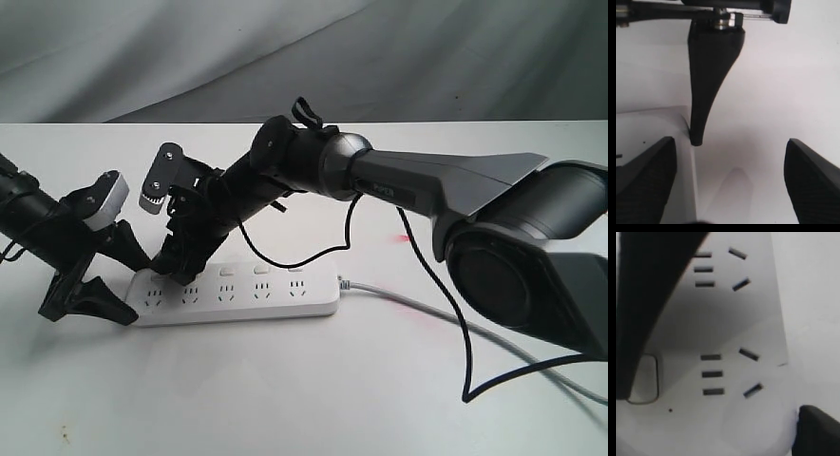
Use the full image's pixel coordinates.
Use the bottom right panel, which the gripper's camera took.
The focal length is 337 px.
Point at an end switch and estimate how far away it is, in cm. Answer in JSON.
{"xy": [647, 379], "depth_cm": 11.9}
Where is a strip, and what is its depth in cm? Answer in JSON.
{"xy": [704, 431], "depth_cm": 11.5}
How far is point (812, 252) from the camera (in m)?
0.18
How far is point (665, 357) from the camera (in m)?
0.12
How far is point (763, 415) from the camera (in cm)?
11.9
